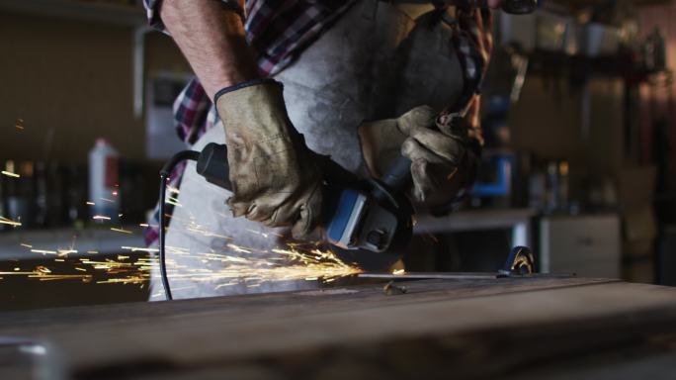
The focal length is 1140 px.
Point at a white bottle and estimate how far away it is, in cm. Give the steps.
Pixel: (104, 182)
Opposite edges: (103, 139), (104, 221)
Size in the image = sqrt((104 - 103)**2 + (221 - 139)**2) = 82 px
Actual size ~ 22.2 cm
Depth = focal length * actual size / size in the image = 1140 * 22.2 / 82 = 308.6 cm
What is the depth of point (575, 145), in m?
5.081
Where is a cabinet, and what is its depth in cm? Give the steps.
Pixel: (581, 245)
Opposite edges: (540, 242), (621, 249)
Size in the image = sqrt((621 - 540)**2 + (249 - 242)**2) = 81 px
Actual size ~ 28.0 cm
Depth = focal length * actual size / size in the image = 1140 * 28.0 / 81 = 394.1 cm
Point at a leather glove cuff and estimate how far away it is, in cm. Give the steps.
Pixel: (243, 86)
Opposite edges: (213, 95), (281, 82)
Size in the image = sqrt((281 - 213)**2 + (95 - 82)**2) = 69 px
Actual size ~ 9.2 cm
Depth = focal length * actual size / size in the image = 1140 * 9.2 / 69 = 152.0 cm
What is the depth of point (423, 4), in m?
1.835
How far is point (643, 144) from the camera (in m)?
5.432
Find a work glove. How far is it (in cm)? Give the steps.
Pixel: (269, 158)
Opposite edges: (241, 85), (296, 236)
Size in the image = sqrt((296 - 241)**2 + (236 - 85)**2) = 161 px
Actual size ~ 21.6 cm
Depth = focal length * actual size / size in the image = 1140 * 21.6 / 161 = 152.9 cm
